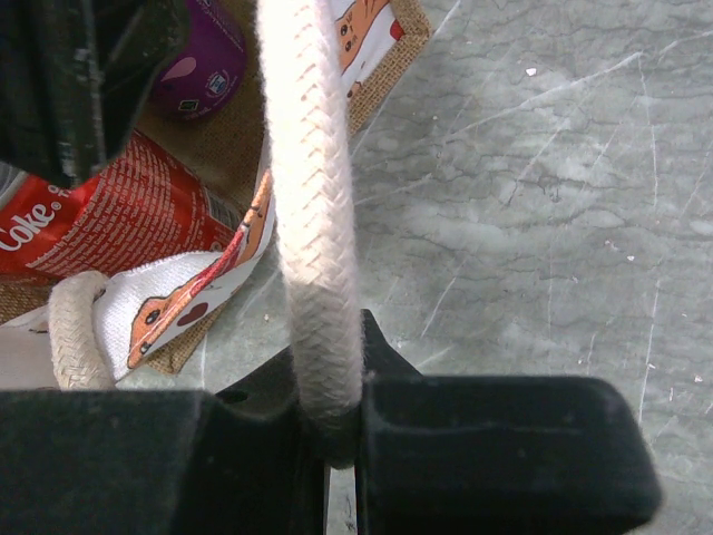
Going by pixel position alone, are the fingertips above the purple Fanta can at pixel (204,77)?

No.

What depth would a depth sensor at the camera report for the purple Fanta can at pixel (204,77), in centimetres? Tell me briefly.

Approximately 20.5 centimeters.

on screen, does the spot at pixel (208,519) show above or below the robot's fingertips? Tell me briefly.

The spot at pixel (208,519) appears below the robot's fingertips in the camera image.

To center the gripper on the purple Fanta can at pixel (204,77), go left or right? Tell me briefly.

Left, as far as I can tell.

